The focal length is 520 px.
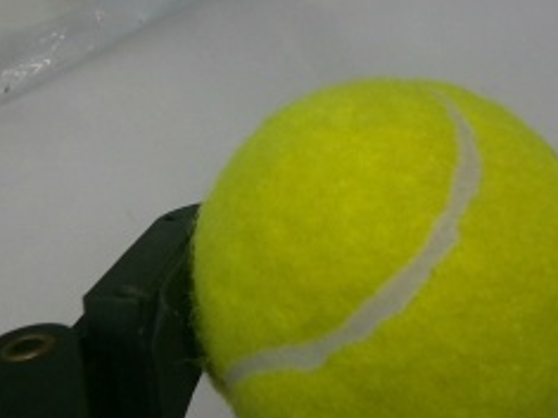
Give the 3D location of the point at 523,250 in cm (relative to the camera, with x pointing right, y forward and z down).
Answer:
(3.0, 6.1, 0.5)

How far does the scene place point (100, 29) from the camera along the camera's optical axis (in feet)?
0.805

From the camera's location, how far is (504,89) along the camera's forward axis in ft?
0.726

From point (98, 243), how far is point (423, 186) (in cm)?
16.9

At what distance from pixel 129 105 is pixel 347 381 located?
0.193m

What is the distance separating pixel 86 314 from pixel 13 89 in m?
0.198

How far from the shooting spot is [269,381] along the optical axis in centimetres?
6.6

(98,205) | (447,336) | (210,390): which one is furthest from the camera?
(98,205)

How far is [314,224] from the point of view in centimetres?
6.4

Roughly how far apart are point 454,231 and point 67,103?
20.9cm

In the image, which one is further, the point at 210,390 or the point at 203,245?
the point at 210,390

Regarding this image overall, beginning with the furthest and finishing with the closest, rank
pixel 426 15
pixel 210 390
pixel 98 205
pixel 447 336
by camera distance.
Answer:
pixel 426 15, pixel 98 205, pixel 210 390, pixel 447 336

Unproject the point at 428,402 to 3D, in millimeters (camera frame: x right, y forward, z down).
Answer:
(18, 59, 23)

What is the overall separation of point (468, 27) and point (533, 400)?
21.5 cm

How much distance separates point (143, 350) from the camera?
0.070 meters

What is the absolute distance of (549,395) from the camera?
0.062 meters

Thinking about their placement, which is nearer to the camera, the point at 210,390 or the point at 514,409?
the point at 514,409

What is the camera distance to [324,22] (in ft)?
0.789

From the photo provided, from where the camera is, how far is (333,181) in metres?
0.065

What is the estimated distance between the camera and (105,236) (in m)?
0.208

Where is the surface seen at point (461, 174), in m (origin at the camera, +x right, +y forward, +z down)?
(0.023, 0.063, -0.004)

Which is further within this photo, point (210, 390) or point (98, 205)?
point (98, 205)

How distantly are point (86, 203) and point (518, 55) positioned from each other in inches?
7.84
